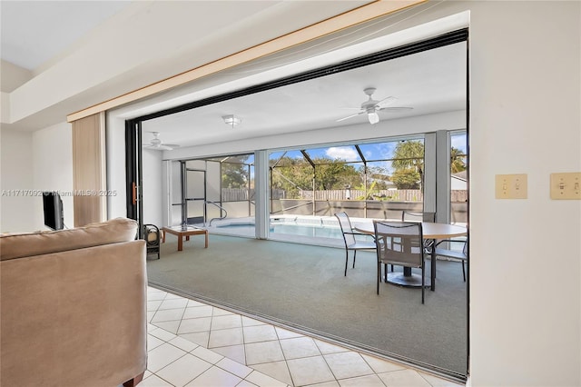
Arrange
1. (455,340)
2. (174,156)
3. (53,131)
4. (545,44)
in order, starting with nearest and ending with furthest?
(545,44), (455,340), (53,131), (174,156)

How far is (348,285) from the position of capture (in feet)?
10.5

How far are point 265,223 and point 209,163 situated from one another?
3.55 m

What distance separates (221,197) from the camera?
8.72 metres

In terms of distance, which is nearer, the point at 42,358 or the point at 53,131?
the point at 42,358

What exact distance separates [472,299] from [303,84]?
270 cm

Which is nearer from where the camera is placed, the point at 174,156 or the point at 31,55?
the point at 31,55

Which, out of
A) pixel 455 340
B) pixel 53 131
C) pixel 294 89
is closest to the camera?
pixel 455 340

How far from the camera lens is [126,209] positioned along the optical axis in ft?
10.8

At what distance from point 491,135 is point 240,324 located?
2.18 metres

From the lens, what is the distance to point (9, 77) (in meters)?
4.04

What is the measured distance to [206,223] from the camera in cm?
834

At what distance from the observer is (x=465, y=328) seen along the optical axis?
2217mm

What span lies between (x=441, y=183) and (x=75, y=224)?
5486 mm

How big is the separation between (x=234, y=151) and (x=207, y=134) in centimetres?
88

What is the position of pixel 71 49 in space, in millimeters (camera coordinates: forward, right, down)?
(3354, -2752, -1806)

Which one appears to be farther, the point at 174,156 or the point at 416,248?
the point at 174,156

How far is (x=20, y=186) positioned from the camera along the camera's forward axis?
4.57 m

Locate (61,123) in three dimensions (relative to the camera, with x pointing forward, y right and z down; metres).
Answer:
(4.05, -3.48, -1.07)

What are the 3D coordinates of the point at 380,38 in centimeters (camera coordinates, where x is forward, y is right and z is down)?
(159, 54, -92)

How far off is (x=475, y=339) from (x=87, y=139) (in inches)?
169

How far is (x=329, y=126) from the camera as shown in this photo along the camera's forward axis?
5270 mm

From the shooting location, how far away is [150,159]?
7441mm
